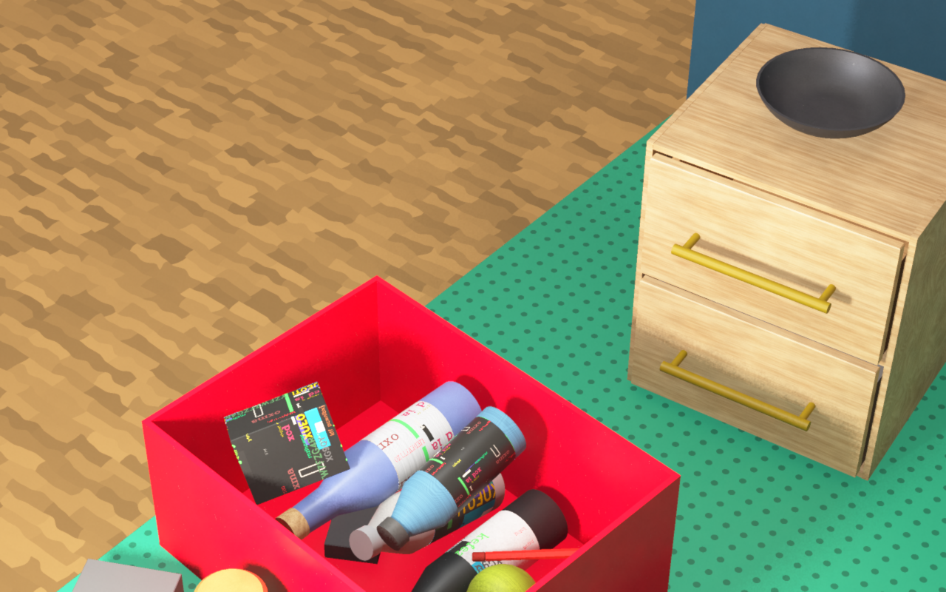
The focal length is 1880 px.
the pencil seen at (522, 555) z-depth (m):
1.76
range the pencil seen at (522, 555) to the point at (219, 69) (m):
2.03
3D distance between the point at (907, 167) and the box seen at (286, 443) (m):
0.65
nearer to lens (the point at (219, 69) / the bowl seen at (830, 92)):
bowl seen at (830, 92)
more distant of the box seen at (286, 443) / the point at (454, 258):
point at (454, 258)
